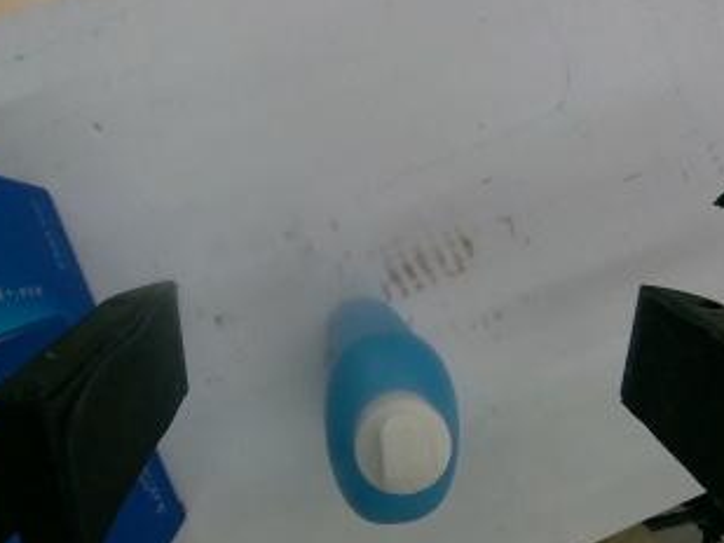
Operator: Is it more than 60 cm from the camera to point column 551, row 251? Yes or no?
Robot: No
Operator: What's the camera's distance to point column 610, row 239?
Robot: 37.1 cm, roughly.
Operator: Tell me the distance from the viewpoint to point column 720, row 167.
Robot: Point column 720, row 167 sits about 37.6 cm away.
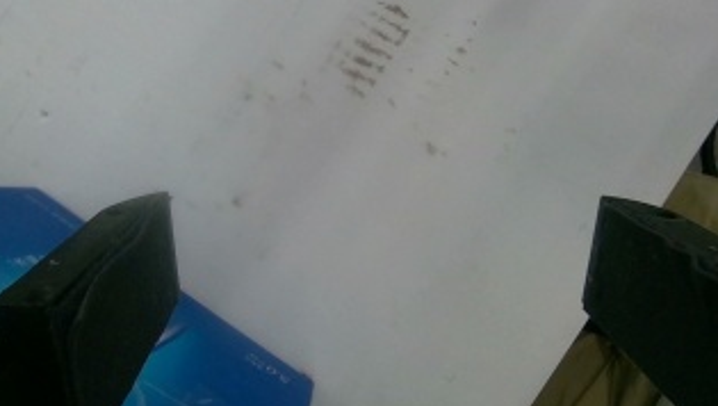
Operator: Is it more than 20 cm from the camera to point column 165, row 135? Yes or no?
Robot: Yes
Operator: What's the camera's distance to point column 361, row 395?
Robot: 36.1 cm, roughly.
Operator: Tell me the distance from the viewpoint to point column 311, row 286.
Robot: Point column 311, row 286 sits about 35.8 cm away.
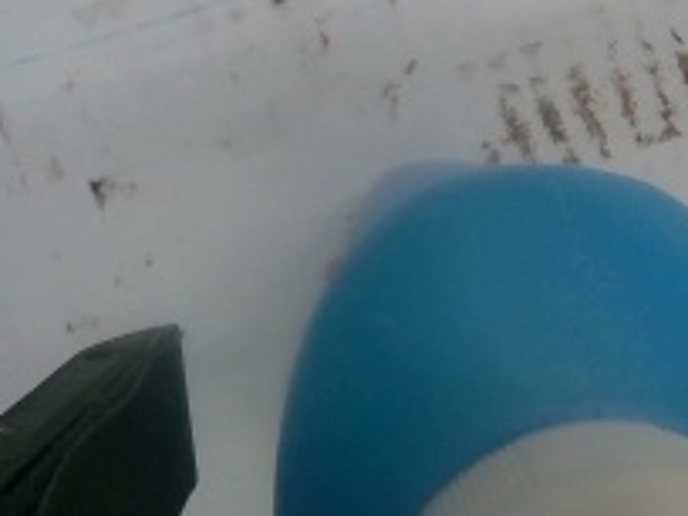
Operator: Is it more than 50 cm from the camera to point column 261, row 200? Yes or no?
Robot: No
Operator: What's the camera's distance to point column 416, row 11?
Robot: 22.0 cm, roughly.
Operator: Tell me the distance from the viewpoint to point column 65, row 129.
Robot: Point column 65, row 129 sits about 22.6 cm away.
